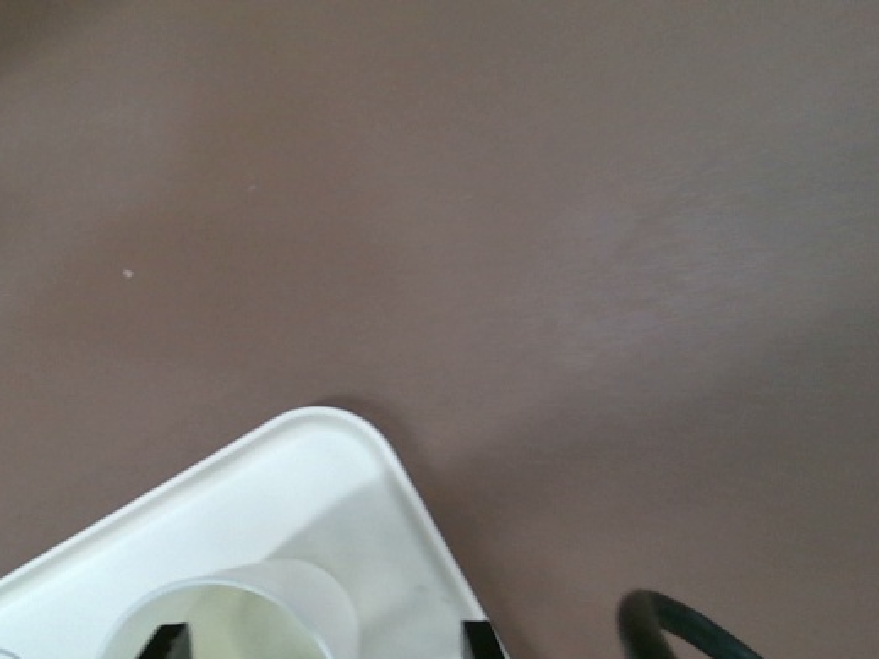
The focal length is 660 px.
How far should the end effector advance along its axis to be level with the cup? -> 3.5 inches
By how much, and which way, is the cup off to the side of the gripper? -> 1.0 inches to the left
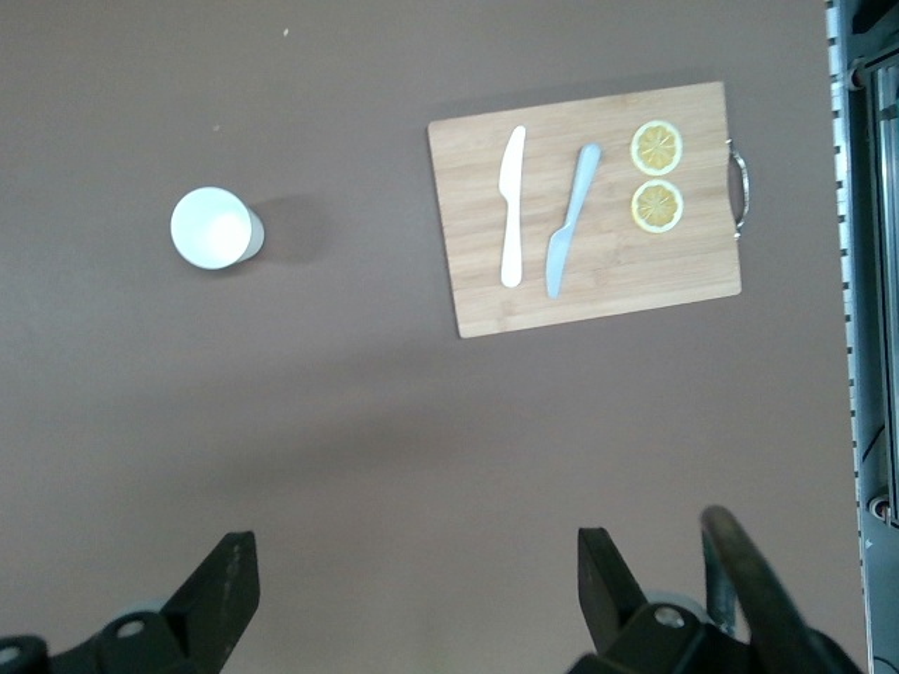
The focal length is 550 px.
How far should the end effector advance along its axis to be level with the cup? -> 14.8 inches
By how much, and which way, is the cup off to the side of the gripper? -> 8.4 inches to the left
